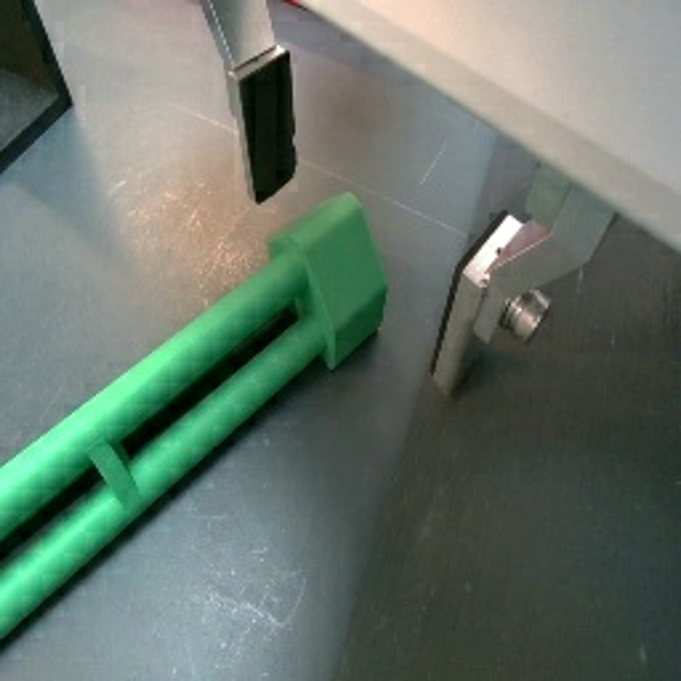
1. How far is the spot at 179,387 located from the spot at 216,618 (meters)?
Around 0.052m
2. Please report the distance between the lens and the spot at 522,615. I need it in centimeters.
Around 8.3cm
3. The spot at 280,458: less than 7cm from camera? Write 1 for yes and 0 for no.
0
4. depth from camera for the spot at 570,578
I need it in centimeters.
Around 8.0cm
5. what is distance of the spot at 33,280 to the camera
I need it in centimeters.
Around 16.8cm
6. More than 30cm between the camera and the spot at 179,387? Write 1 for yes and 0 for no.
0
